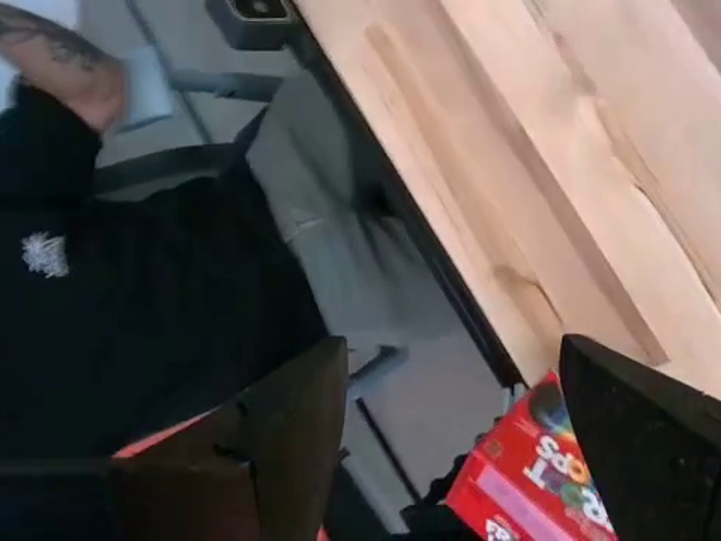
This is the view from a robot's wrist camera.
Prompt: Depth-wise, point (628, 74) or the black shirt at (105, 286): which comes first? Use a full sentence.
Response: Between point (628, 74) and the black shirt at (105, 286), the one closer to the camera is point (628, 74).

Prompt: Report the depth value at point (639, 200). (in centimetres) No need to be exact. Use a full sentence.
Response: Point (639, 200) has a depth from the camera of 23 cm.

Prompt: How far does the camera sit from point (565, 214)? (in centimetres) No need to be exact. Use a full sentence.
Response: The estimated depth of point (565, 214) from the camera is 26 cm.

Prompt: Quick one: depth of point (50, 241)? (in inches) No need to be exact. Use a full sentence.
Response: In camera coordinates, point (50, 241) has a depth of 25 in.

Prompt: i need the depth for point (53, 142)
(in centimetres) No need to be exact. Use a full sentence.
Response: The z-distance from the camera to point (53, 142) is 68 cm.

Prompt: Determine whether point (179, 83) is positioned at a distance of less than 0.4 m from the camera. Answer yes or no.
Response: no

